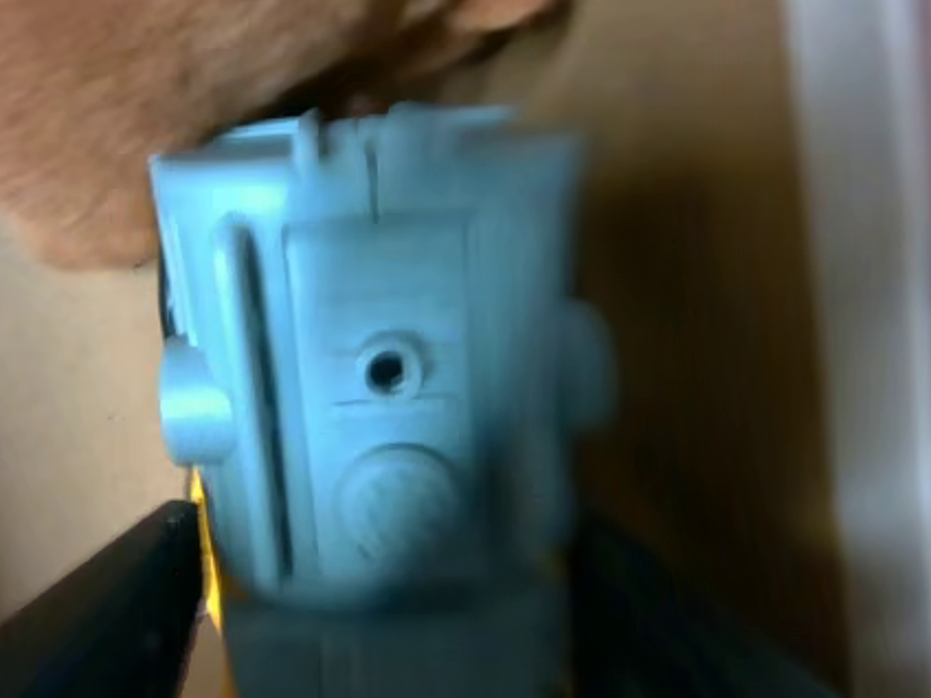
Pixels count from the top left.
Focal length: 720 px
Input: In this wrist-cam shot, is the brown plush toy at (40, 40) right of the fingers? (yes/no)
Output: no
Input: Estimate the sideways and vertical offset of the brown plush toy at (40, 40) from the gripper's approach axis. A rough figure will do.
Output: left: 0.04 m and up: 0.06 m
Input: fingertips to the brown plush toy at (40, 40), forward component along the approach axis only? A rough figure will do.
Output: 0.02 m
